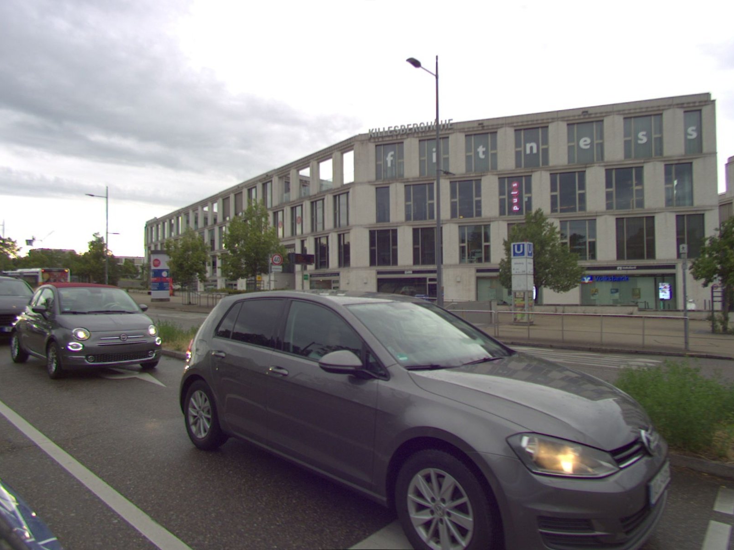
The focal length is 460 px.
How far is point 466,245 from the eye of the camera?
40.5 metres

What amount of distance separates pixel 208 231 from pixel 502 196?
4921 cm

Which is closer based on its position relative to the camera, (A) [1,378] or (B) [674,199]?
(A) [1,378]

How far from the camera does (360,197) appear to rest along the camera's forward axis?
43.4 meters

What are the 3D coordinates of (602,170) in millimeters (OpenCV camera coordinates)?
(19129, -8239, 36938)

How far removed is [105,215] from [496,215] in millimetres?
35492

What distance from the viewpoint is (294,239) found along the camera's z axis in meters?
51.9

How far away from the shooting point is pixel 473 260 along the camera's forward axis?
40550mm

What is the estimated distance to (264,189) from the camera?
194 ft

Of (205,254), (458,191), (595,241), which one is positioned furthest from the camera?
(458,191)

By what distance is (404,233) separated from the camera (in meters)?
41.9

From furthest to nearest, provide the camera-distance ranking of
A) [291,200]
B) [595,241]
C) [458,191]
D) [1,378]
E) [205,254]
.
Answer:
[291,200], [458,191], [595,241], [205,254], [1,378]

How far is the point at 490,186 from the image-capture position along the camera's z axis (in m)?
39.6

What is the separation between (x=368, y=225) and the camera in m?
43.1

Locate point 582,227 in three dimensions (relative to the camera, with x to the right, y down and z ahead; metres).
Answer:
(18.30, -3.90, 38.52)

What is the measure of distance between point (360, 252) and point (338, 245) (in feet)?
12.4

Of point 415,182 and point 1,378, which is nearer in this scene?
point 1,378

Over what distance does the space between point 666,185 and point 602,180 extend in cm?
465

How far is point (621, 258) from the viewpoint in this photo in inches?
1440

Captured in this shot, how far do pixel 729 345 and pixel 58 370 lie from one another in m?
17.3

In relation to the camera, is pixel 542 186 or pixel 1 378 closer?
pixel 1 378

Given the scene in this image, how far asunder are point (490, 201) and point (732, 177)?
110 feet

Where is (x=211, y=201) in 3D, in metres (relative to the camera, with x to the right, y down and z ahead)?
(-24.09, -11.03, 71.18)
